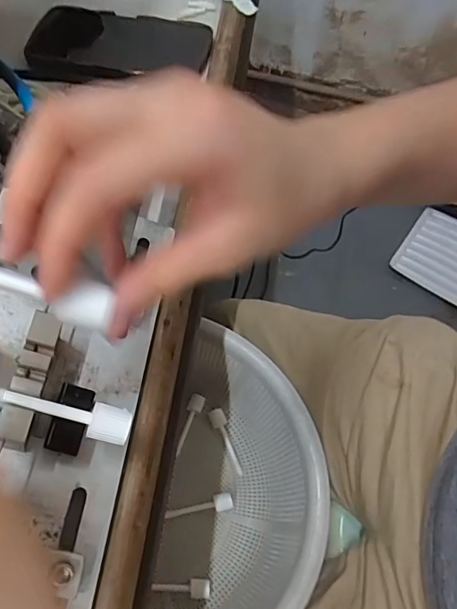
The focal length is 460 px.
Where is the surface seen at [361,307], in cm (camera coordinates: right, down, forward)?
(33.0, 1.9, 124.8)

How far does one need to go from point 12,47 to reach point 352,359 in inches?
19.61

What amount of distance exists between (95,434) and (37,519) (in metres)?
0.057

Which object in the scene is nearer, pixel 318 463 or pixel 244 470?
pixel 318 463

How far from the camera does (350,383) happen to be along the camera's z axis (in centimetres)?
44.6

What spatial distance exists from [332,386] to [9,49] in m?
0.506

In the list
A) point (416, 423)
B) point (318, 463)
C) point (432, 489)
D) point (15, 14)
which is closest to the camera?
point (432, 489)

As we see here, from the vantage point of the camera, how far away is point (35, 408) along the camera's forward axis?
21.3 cm

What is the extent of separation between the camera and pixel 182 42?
47.3 cm

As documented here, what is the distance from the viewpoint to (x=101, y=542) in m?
0.227

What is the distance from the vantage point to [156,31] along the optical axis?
465 millimetres

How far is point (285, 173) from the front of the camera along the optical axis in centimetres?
16.8

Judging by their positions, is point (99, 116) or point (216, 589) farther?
point (216, 589)

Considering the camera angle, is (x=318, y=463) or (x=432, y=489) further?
(x=318, y=463)

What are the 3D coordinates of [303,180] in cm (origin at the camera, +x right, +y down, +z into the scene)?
(2.5, -4.3, 17.4)

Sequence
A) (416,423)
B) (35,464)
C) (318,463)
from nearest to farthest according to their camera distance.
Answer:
(35,464) < (416,423) < (318,463)

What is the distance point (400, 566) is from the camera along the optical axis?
14.34 inches

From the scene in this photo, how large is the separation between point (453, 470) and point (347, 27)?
1.316 metres

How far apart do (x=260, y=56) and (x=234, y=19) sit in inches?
47.70

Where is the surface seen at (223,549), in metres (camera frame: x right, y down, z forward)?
(-0.008, 0.279, 0.495)

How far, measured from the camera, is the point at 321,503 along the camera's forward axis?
0.427m

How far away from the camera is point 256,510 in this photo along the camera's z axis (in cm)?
51.5

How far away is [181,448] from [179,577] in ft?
0.468
